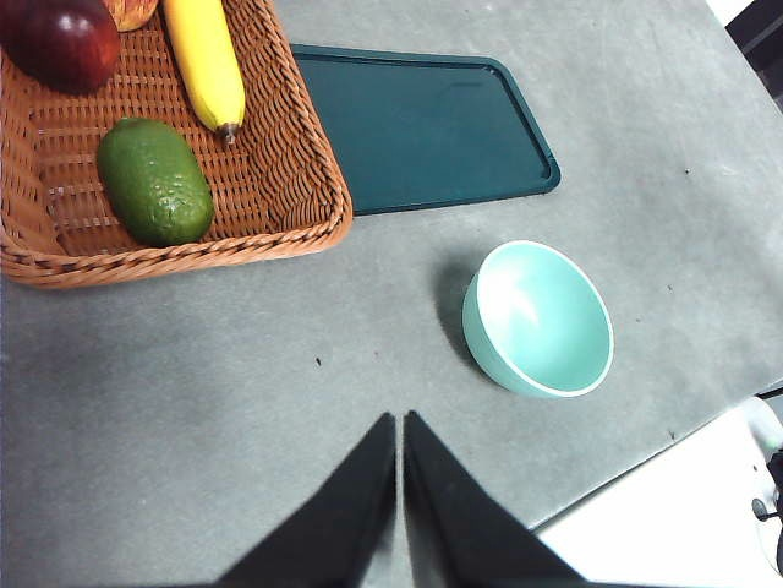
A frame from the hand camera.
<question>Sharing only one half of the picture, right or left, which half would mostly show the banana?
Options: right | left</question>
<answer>left</answer>
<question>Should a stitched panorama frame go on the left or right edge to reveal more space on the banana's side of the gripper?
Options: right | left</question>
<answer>left</answer>
